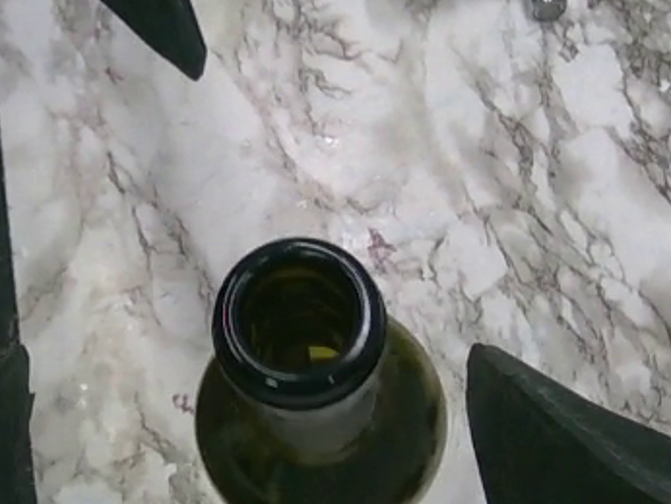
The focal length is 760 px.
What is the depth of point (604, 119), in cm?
44.4
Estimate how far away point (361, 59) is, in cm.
47.1
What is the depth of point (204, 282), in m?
0.433
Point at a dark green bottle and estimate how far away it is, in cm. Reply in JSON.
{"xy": [319, 402], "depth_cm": 12.0}
